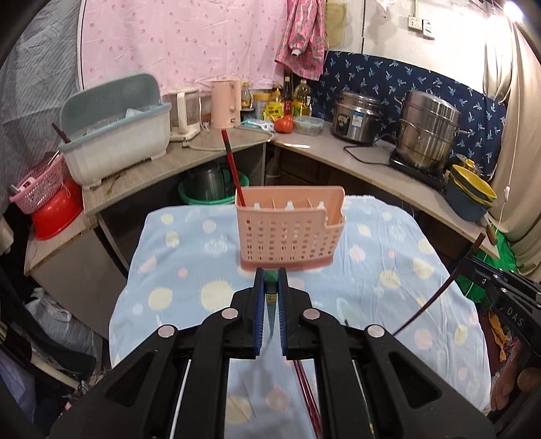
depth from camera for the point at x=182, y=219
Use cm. 47.0cm.
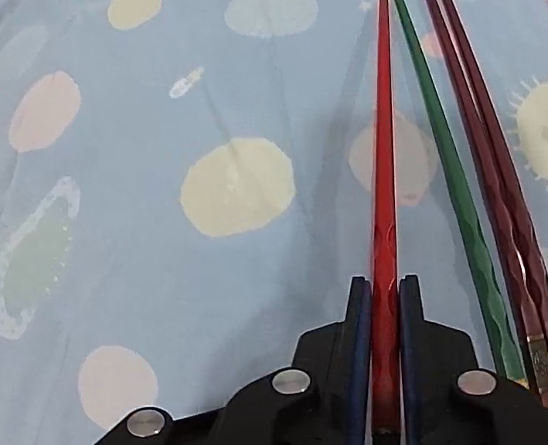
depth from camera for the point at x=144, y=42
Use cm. 23.1cm.
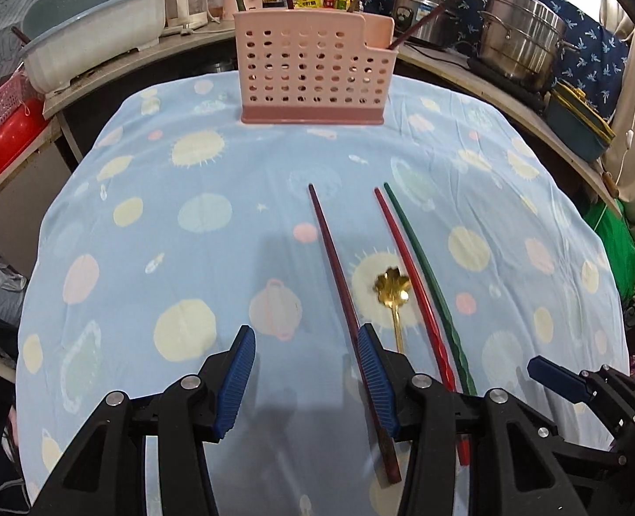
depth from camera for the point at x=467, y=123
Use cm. 36.0cm.
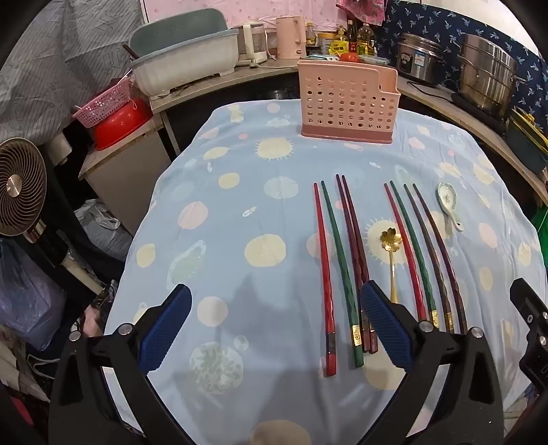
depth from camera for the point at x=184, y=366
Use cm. 15.0cm.
